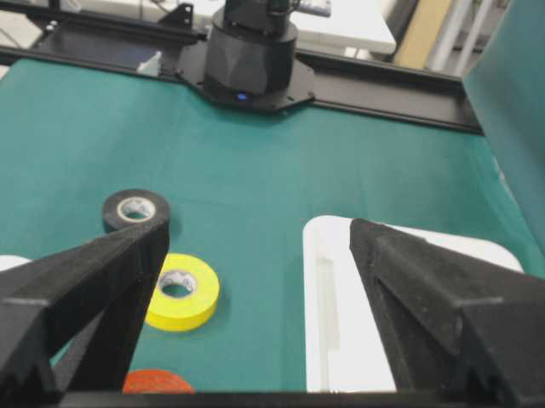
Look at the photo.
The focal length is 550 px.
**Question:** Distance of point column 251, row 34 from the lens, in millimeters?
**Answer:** 716 mm.

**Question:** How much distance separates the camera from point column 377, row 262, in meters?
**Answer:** 0.131 m, roughly.

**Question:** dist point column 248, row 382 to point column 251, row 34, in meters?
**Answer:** Roughly 0.459 m.

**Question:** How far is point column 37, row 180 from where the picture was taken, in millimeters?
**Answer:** It's 581 mm away.

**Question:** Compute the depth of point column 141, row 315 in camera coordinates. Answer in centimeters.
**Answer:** It's 13.3 cm away.

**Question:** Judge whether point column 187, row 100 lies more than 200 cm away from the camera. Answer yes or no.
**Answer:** no

